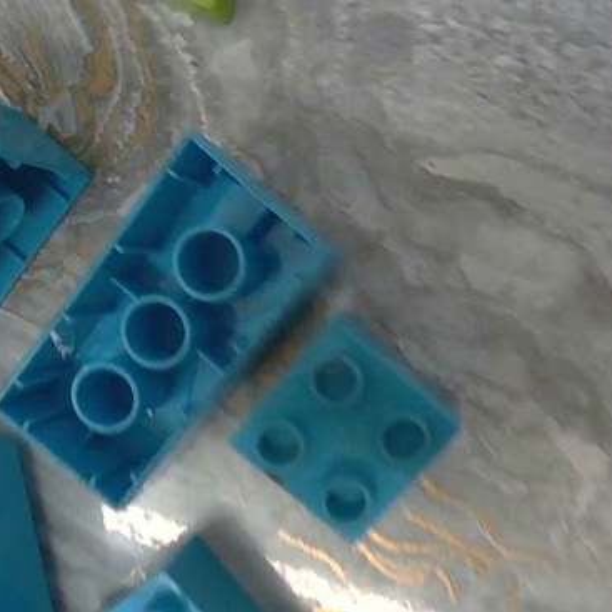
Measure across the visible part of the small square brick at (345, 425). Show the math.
True span: about 3.1 cm
Opposite edges: (285, 375), (412, 481)
Span in the image = sqrt((412 - 285)^2 + (481 - 375)^2) = 165 px
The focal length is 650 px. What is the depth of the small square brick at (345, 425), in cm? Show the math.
Depth = focal length * true span / span in the image = 650 * 3.1 / 165 = 12.2 cm
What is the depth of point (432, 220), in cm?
13.1
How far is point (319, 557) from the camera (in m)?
0.147
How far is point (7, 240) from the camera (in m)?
0.133
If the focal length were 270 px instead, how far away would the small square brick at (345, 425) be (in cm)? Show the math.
Depth = focal length * true span / span in the image = 270 * 3.1 / 165 = 5.1 cm
